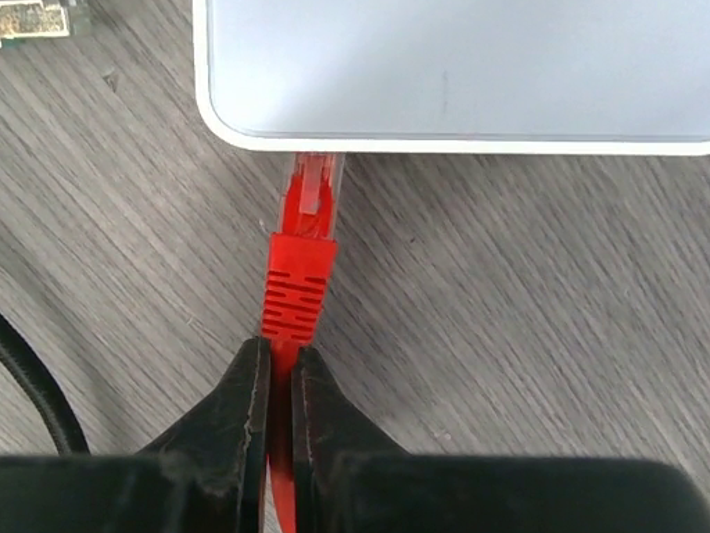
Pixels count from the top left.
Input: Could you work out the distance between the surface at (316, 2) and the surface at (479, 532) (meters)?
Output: 0.094 m
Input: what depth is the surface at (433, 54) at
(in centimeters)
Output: 10.8 cm
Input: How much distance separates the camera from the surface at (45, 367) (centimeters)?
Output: 13.3 cm
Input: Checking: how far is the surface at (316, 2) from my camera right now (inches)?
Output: 4.1 in
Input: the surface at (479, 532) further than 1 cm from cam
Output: Yes
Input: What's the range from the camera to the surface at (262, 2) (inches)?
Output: 4.0 in
